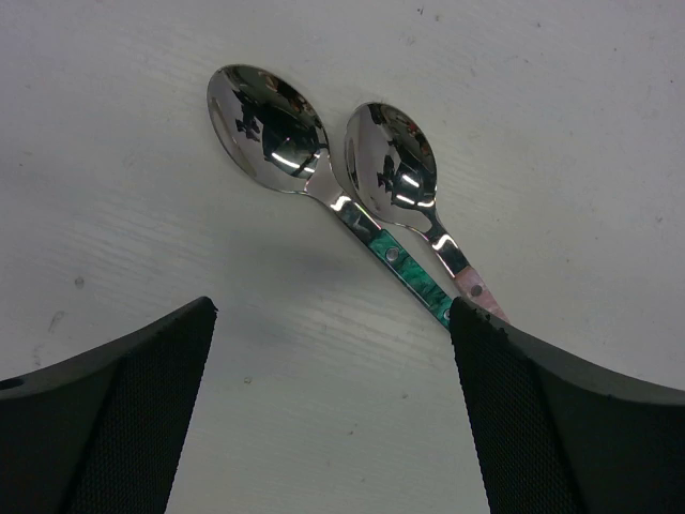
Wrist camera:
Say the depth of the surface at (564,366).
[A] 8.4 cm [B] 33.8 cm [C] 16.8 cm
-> [A] 8.4 cm
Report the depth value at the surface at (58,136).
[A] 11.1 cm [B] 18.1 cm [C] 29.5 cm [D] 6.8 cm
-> [B] 18.1 cm
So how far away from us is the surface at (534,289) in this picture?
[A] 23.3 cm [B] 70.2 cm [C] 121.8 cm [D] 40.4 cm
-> [A] 23.3 cm
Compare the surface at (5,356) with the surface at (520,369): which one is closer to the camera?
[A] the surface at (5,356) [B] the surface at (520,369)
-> [B] the surface at (520,369)
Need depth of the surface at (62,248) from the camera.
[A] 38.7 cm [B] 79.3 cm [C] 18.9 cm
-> [C] 18.9 cm
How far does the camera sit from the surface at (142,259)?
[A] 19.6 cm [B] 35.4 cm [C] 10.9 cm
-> [A] 19.6 cm
